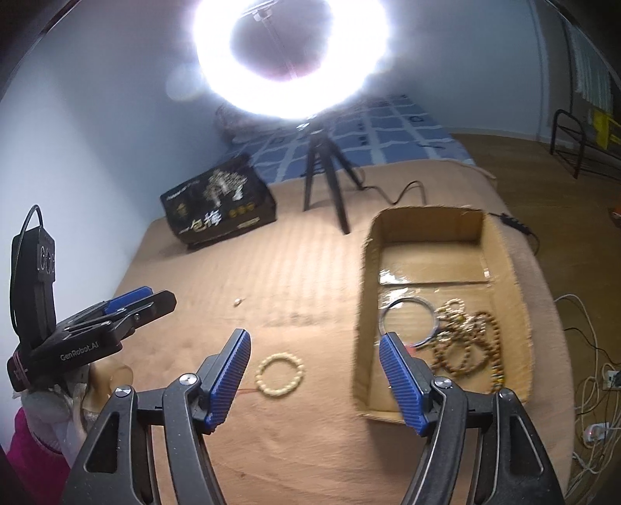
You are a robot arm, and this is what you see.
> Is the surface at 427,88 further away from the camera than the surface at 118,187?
Yes
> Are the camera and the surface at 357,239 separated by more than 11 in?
Yes
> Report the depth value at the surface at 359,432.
8.1 in
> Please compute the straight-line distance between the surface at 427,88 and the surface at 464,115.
13.2 in
